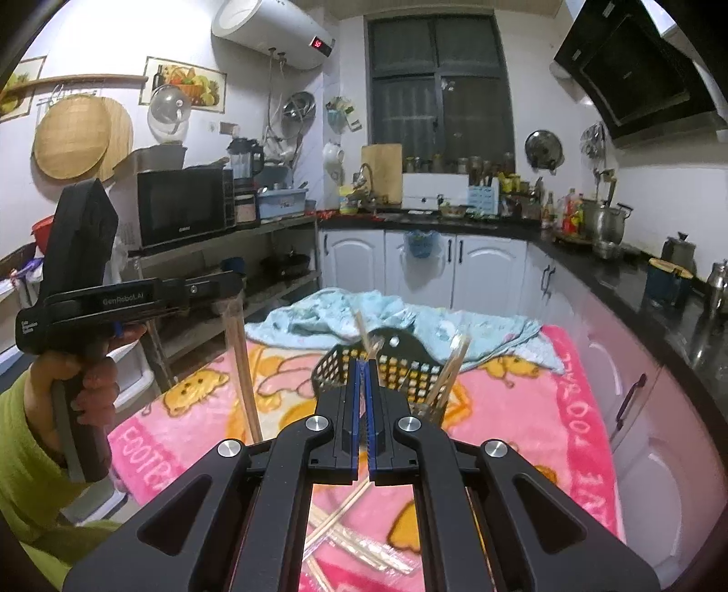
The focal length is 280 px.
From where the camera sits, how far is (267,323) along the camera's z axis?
69.3cm

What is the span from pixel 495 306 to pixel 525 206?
75.4 cm

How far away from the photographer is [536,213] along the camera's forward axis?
154.4cm

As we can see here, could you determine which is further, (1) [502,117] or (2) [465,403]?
(1) [502,117]

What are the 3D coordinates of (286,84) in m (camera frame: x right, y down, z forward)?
(-0.553, -1.578, 1.557)

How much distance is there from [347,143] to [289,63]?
2.693ft

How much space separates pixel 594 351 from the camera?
506mm

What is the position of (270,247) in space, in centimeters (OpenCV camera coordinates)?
(-62.1, -34.6, 181.1)

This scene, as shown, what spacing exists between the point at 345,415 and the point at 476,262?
151.1 centimetres

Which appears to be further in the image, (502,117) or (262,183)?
(502,117)

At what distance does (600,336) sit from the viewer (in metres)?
0.487

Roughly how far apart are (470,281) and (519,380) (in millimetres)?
1096

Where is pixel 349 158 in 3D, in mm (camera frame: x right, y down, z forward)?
(-93, -1106, 2007)

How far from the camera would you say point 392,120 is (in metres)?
1.964

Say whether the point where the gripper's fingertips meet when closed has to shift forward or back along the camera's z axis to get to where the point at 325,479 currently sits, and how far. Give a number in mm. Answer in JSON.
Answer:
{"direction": "back", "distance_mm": 63}

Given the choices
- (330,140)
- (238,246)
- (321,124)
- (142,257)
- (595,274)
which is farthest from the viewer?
(330,140)

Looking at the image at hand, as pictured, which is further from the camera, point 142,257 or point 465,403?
point 142,257

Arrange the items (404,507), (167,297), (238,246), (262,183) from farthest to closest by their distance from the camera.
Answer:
1. (238,246)
2. (262,183)
3. (404,507)
4. (167,297)

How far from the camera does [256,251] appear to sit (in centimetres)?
169.9

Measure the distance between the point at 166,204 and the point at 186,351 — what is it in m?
0.539

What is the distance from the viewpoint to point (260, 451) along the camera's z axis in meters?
0.071

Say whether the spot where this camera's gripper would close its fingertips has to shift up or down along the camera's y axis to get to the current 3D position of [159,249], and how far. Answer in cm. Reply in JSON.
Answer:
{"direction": "up", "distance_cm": 20.5}

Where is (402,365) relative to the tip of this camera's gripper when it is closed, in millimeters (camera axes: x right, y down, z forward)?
(55, 54, 241)

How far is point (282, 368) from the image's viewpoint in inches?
21.63

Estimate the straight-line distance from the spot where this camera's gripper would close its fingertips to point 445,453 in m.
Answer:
0.068

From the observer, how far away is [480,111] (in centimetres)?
162.4

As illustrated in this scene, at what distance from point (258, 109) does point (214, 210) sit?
1.025 m
